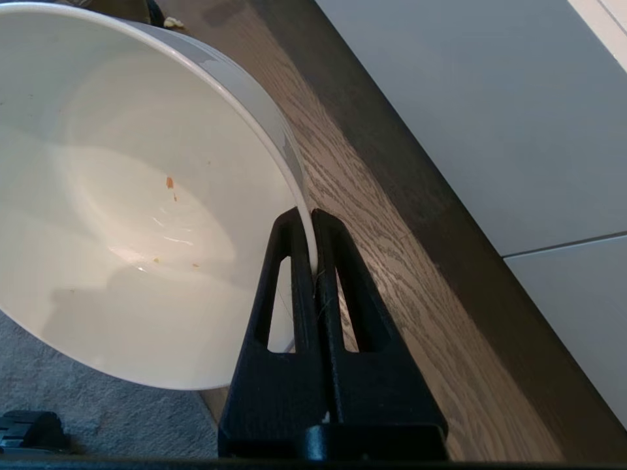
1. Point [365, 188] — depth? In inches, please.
From where the picture was taken, point [365, 188] is about 28.5 in away.
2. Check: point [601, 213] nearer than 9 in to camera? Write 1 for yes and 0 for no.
0
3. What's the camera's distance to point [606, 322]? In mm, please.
Point [606, 322] sits 494 mm from the camera.
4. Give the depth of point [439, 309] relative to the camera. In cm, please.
From where the picture was taken, point [439, 309] is about 70.7 cm away.
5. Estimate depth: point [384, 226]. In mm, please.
The camera sees point [384, 226] at a depth of 718 mm.
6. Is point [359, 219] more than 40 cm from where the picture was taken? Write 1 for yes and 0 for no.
1
